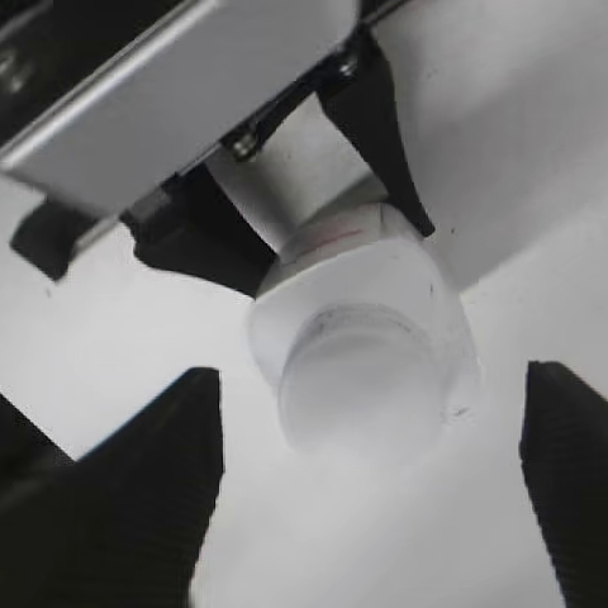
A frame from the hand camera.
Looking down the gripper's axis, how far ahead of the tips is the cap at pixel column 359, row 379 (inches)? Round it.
1 in

